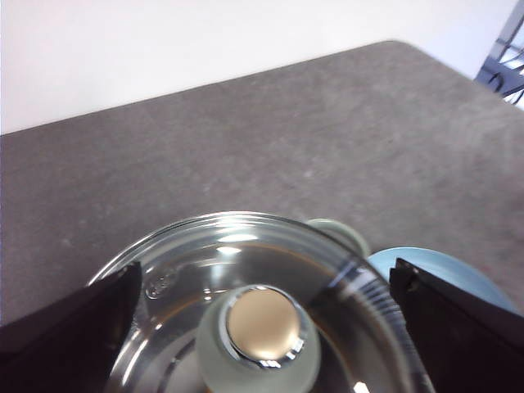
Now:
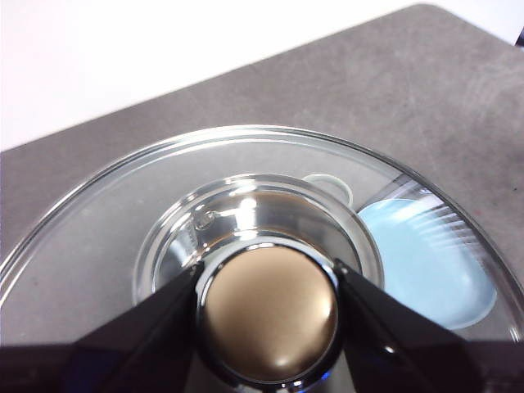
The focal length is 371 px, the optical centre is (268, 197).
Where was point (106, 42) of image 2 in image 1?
[38, 35]
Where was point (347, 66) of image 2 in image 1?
[325, 95]
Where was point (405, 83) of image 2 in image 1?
[388, 117]
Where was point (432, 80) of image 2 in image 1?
[415, 117]
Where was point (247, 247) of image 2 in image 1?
moved
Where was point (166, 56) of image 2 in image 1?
[117, 63]
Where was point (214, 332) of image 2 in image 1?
moved
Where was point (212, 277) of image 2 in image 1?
moved
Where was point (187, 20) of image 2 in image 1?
[146, 21]
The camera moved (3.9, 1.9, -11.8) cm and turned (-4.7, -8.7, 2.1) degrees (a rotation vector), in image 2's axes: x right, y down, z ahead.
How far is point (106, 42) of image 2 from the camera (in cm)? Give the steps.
Same point in image 1: (38, 35)
Lens distortion: small
Corrected for the turn = (38, 35) rotated by (4.7, 8.7, -2.1) degrees = (97, 19)
Parallax in y = 19 - 42 = -23 px
Pixels from centre = 19 - 197 = -178 px
Depth = (focal length · move down - pixels from centre · move ahead) / parallax = (371 · 1.9 - (-178) · (-11.8)) / (-23) = (704.9 - 2100.4) / (-23) = -1395.5 / (-23) = 60.7 cm
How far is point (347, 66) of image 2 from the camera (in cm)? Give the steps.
Same point in image 1: (325, 95)
Lens distortion: small
Corrected for the turn = (325, 95) rotated by (4.7, 8.7, -2.1) degrees = (382, 54)
Parallax in x = 382 - 347 = 35 px
Pixels from centre = 382 - 268 = 114 px
Depth = (focal length · move right - pixels from centre · move ahead) / parallax = (371 · 3.9 - 114 · (-11.8)) / 35 = (1446.9 - (-1345.2)) / 35 = 2792.1 / 35 = 79.8 cm
